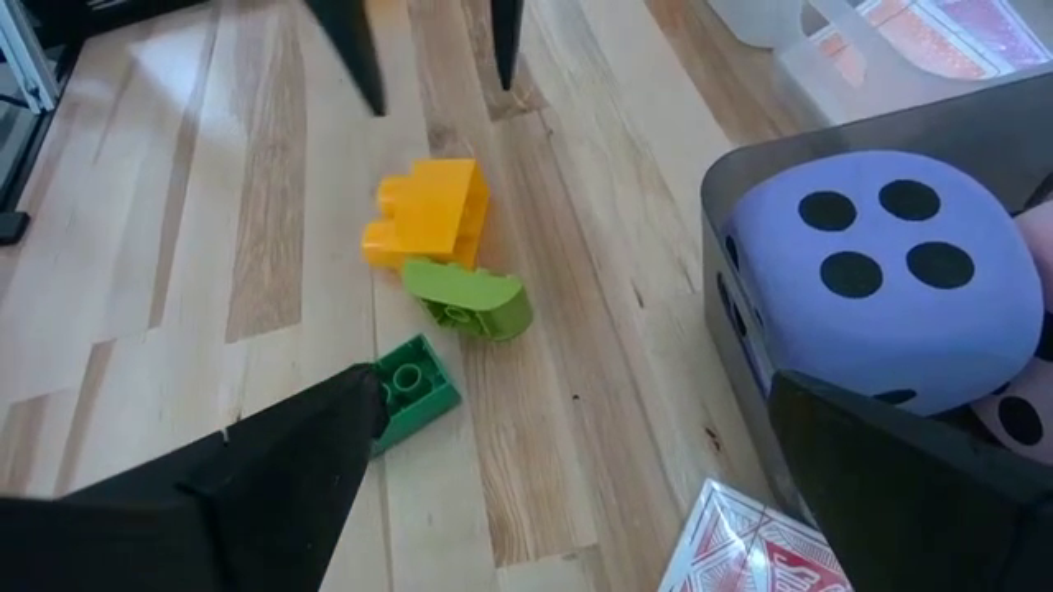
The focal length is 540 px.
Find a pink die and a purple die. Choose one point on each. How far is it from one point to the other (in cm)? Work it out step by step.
Pink die: at (1014, 411), depth ≈ 18.6 cm
Purple die: at (876, 245), depth ≈ 16.9 cm
Gap across the image ≈ 8.2 cm
Depth gap = 18.6 - 16.9 = 1.7 cm
Total distance = √(gap across the image² + depth gap²) = √(8.2² + 1.7²) = 8.4 cm
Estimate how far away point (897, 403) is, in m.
0.18
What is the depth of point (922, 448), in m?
0.07
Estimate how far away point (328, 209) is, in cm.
34.1
